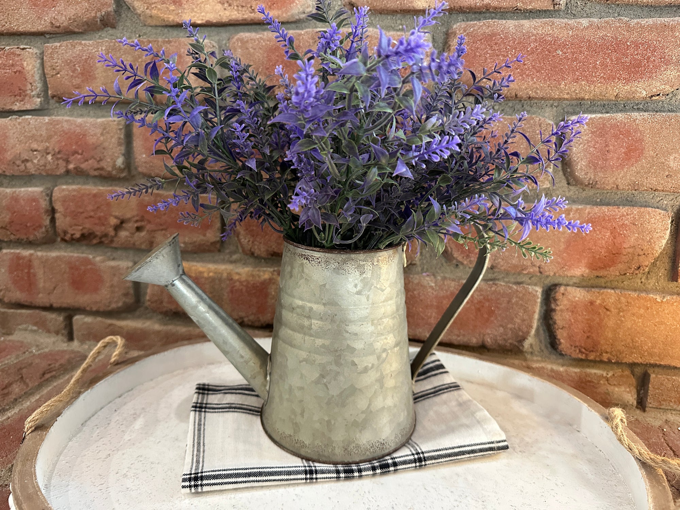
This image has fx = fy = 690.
What's the span of the red brick near 591,250 along its longest direction?
Lengthwise, the red brick near 591,250 comes in at around 8.0 inches.
Which one is more distant from the lens: the watering can spout near 204,312 or the red brick near 591,250?
Of the watering can spout near 204,312 and the red brick near 591,250, the camera is farther from the red brick.
camera to the galvanized metal watering can near 323,346 distance pls
The z-distance from the camera to the galvanized metal watering can near 323,346 is 19.1 inches.
How long is the white and black plaid towel near 266,463, as best you can tell?
At full length, the white and black plaid towel near 266,463 measures close to 9.3 inches.
